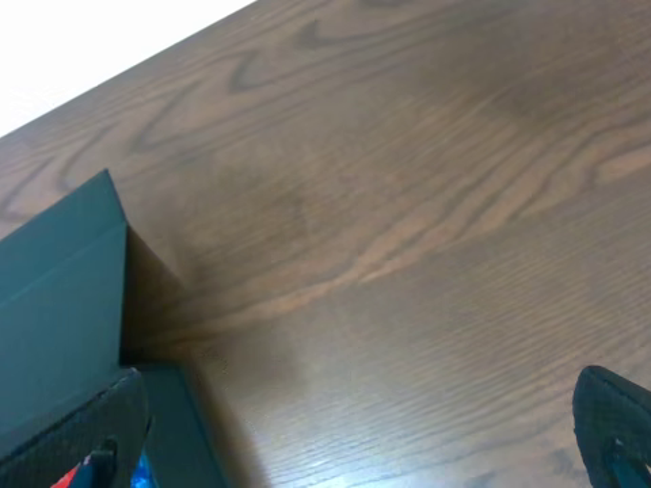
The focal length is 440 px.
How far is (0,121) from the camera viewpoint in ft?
1.893

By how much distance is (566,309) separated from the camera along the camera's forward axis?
1.133 feet

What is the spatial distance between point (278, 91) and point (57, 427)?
0.445 m

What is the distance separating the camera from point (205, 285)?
451 mm

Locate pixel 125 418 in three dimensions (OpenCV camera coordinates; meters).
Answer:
(-0.039, 0.034, 0.089)

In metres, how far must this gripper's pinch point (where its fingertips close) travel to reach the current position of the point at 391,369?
0.298

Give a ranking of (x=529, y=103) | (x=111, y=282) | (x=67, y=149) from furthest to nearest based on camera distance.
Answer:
(x=67, y=149), (x=111, y=282), (x=529, y=103)

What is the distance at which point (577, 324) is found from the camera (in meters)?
0.341

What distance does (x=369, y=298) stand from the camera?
1.303ft

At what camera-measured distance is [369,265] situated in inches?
15.89

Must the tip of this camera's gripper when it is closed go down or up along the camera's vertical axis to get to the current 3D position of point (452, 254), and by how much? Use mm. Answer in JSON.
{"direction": "up", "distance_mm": 25}

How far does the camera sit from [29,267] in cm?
52.5

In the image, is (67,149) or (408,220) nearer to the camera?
(408,220)

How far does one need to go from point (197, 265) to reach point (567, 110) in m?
0.382

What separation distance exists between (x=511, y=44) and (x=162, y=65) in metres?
0.390

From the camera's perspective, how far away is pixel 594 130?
0.366 meters

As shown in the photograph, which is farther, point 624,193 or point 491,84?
point 491,84

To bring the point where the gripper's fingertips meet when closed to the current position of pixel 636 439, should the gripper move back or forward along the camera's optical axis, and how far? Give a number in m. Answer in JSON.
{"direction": "back", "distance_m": 0.022}

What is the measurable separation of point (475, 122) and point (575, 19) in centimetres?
13.4

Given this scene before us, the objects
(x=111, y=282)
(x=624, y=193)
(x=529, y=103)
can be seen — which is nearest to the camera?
(x=624, y=193)

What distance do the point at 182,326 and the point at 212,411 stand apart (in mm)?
89

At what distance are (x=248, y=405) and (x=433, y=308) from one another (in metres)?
0.192

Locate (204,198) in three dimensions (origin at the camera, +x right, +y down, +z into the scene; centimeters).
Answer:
(-12.7, -4.8, 47.3)

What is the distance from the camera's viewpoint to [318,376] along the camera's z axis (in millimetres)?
397

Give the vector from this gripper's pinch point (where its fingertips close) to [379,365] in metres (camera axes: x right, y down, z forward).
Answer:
(0.041, 0.072, 0.288)

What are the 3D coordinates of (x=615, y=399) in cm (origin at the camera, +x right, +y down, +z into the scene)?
(5.4, 2.9, 7.8)

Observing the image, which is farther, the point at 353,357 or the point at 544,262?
the point at 353,357
